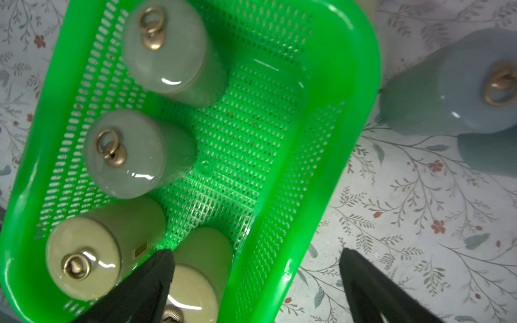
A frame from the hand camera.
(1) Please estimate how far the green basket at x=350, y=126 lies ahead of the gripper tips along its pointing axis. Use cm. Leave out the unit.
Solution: 8.5
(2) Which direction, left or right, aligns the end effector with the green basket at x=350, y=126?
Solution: right
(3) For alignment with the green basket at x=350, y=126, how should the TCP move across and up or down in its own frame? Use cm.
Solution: right by 7.7; up by 4.3
